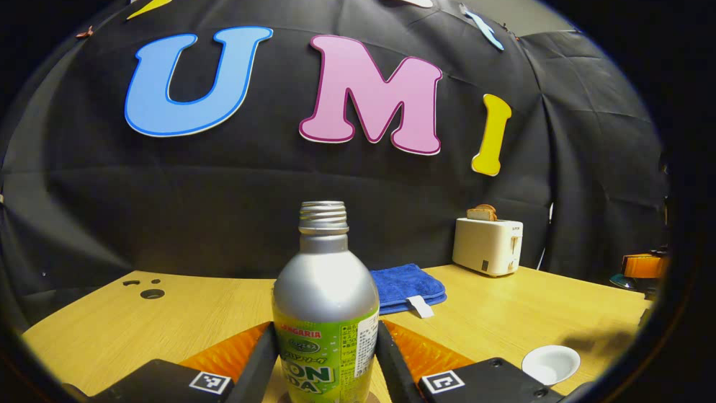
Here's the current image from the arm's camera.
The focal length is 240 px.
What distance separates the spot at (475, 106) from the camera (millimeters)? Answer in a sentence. In camera coordinates, the spot at (475, 106) has a depth of 580 millimeters.
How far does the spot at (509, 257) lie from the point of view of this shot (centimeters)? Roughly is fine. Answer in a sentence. The z-distance from the camera to the spot at (509, 257) is 47 centimeters.
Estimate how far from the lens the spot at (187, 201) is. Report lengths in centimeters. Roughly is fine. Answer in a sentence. The spot at (187, 201) lies at roughly 42 centimeters from the camera.
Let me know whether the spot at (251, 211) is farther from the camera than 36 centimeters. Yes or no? yes
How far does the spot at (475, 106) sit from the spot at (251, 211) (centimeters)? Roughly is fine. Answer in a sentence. The distance separating the spot at (251, 211) and the spot at (475, 106) is roughly 69 centimeters.
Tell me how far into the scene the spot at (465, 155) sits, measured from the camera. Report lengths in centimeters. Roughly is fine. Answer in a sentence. The camera is separated from the spot at (465, 155) by 59 centimeters.
